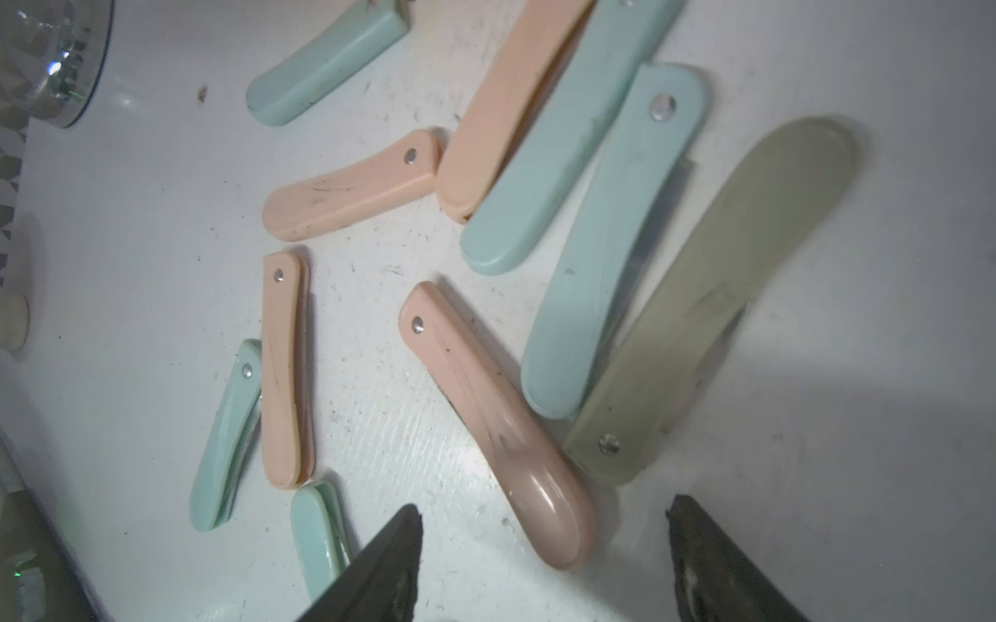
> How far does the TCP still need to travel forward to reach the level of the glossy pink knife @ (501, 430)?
0.7 inches
